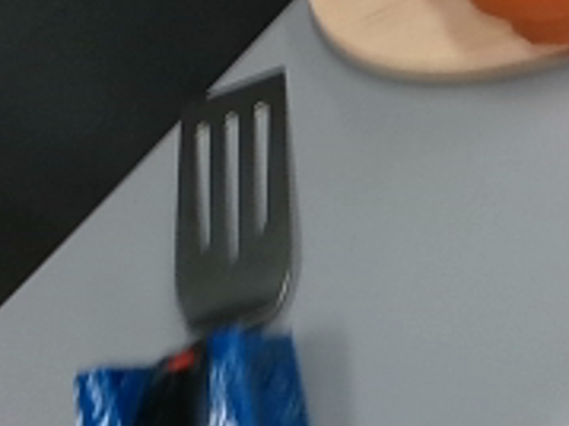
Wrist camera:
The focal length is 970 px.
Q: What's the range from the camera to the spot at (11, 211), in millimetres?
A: Roughly 580 millimetres.
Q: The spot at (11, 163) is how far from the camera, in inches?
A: Roughly 22 inches.
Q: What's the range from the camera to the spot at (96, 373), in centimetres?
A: Roughly 26 centimetres.
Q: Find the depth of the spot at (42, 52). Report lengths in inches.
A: Roughly 20 inches.
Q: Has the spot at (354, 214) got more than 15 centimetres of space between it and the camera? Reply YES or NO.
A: YES.
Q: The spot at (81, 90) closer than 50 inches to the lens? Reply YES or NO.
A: YES.
